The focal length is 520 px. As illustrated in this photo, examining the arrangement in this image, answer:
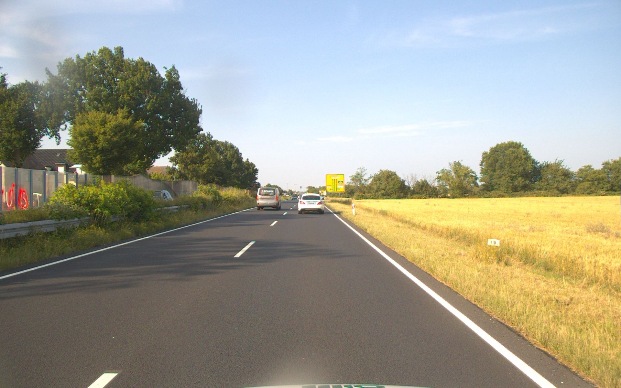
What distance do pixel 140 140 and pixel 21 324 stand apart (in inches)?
2345

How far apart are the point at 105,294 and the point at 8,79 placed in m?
46.2

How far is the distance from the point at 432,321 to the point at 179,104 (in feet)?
232

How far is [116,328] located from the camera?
5.82 meters

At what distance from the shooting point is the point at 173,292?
7.96 meters

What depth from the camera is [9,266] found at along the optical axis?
10.5 m

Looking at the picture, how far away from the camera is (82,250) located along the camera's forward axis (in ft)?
45.0

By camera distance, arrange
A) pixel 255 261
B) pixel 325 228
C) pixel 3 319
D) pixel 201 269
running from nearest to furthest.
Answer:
1. pixel 3 319
2. pixel 201 269
3. pixel 255 261
4. pixel 325 228

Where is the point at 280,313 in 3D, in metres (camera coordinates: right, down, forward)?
(-0.45, 1.48, 6.61)

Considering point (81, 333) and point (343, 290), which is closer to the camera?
point (81, 333)

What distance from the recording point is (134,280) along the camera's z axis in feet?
29.7

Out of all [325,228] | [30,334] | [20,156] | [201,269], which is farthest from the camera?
[20,156]

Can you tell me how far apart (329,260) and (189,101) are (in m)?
64.4

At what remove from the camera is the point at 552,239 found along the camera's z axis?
19.3 m

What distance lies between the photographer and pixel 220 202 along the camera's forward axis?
3926cm

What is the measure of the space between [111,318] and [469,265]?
24.8ft

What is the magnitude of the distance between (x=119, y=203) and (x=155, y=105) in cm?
5193

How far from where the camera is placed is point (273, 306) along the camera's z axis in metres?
7.14

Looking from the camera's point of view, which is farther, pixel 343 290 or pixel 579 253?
pixel 579 253

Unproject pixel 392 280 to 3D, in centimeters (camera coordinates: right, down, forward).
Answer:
(138, 154, 937)

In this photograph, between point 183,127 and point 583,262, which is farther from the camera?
point 183,127

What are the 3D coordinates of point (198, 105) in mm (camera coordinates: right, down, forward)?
(-17610, -12162, 78307)

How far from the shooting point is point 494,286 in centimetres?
840
